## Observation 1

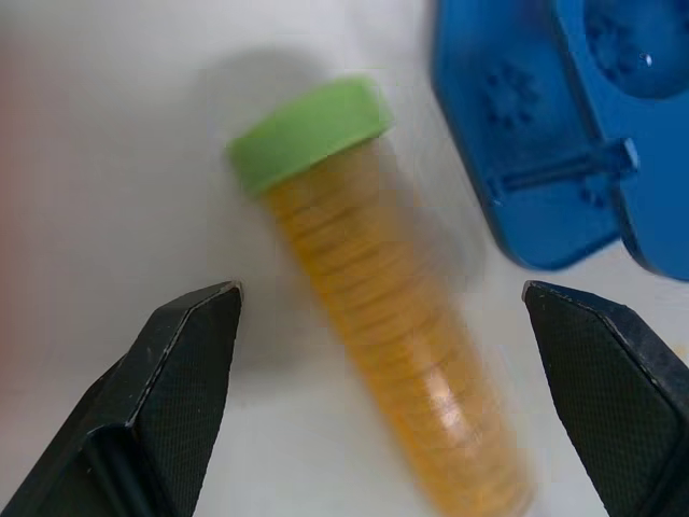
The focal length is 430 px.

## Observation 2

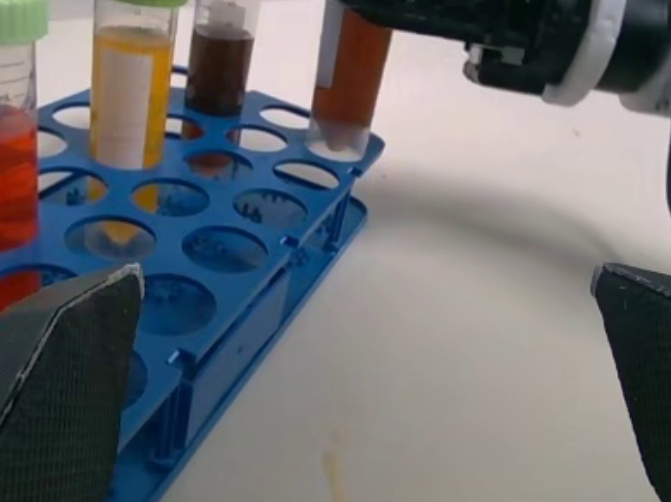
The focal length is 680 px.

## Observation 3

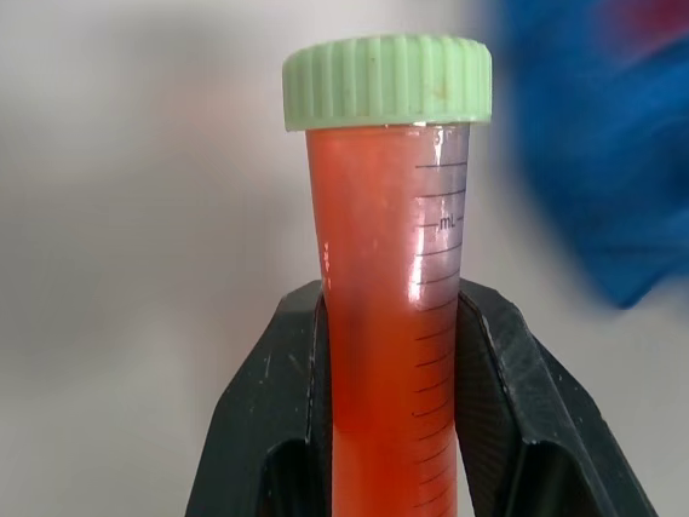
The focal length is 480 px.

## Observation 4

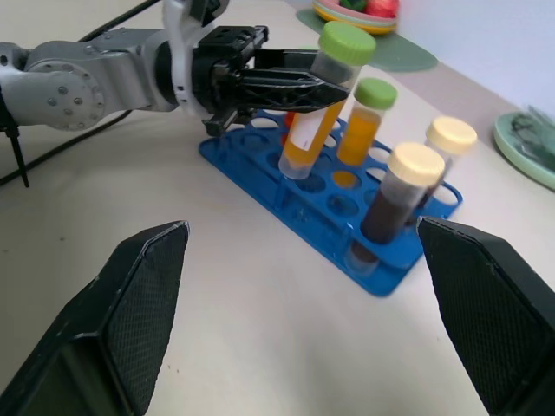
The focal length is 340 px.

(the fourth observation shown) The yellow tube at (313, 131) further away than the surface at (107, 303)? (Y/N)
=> Y
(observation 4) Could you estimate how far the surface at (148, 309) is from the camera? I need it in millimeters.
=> I'd estimate 72 mm.
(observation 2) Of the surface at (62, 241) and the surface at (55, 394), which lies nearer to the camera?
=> The surface at (55, 394), I think.
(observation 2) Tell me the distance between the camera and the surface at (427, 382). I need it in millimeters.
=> The surface at (427, 382) sits about 249 mm away.
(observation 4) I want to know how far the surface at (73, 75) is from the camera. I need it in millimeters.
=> Close to 230 mm.
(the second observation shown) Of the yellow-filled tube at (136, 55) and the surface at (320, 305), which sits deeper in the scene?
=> The surface at (320, 305) is farther.
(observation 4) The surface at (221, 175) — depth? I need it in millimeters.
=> 345 mm, roughly.
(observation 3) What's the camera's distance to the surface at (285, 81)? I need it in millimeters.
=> Approximately 73 mm.
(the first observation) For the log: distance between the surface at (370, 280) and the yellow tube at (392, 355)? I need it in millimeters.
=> Around 20 mm.
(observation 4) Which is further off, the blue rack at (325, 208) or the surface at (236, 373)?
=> It's the blue rack at (325, 208).
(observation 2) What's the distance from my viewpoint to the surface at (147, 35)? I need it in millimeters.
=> Around 225 mm.
